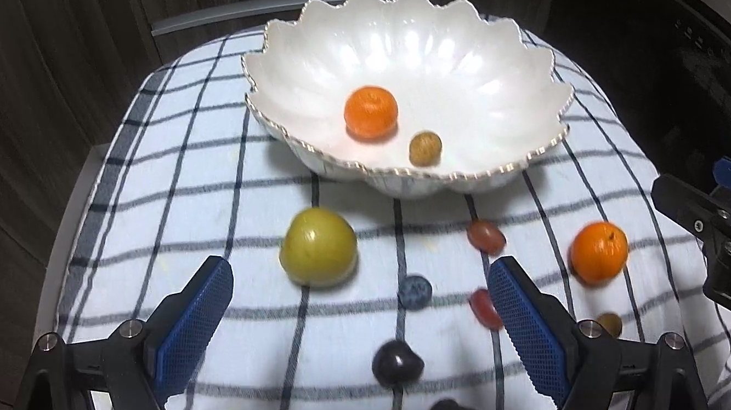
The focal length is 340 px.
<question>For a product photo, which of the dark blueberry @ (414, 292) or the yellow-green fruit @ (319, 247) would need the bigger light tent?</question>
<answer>The yellow-green fruit.</answer>
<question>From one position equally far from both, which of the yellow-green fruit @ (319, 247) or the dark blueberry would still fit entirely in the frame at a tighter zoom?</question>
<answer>The dark blueberry.</answer>
